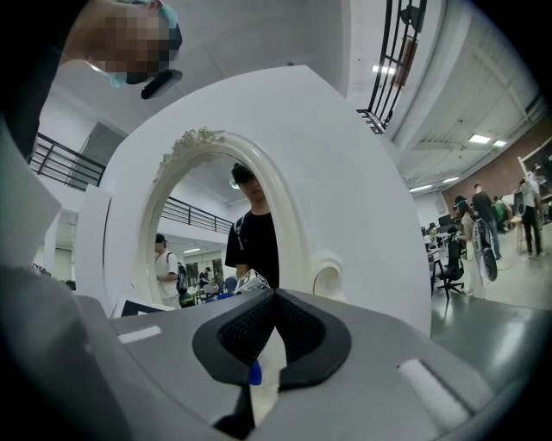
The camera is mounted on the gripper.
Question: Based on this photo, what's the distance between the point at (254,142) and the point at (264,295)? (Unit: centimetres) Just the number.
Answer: 27.9

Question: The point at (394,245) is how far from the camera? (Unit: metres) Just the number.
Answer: 0.181

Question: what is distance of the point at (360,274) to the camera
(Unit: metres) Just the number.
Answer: 0.182

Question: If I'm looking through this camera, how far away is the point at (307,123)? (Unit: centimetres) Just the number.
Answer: 28.3

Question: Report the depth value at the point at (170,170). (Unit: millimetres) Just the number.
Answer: 337

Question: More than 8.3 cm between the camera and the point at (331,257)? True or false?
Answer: true

